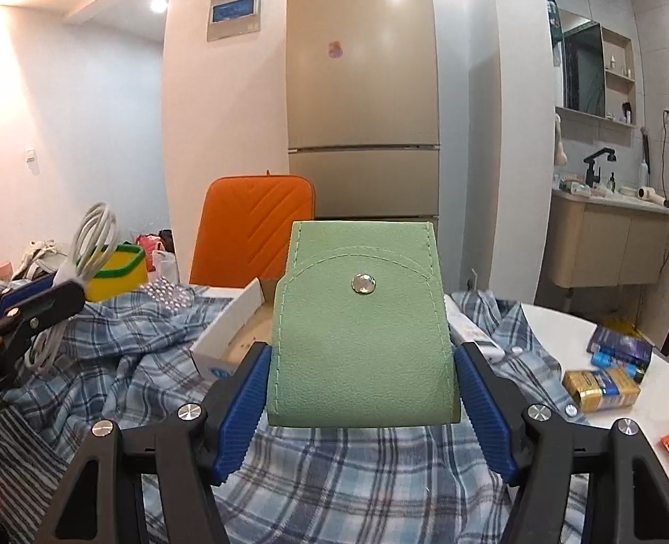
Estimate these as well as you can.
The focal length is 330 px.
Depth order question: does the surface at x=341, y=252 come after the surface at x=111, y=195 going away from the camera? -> Nope
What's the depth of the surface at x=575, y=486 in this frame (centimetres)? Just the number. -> 14.6
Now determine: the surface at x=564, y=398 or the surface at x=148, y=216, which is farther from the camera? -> surface at x=148, y=216
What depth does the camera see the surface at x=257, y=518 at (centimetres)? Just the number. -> 18.6
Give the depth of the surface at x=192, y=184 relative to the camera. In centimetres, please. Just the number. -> 170.0
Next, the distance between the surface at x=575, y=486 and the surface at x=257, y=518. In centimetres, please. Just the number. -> 23.4
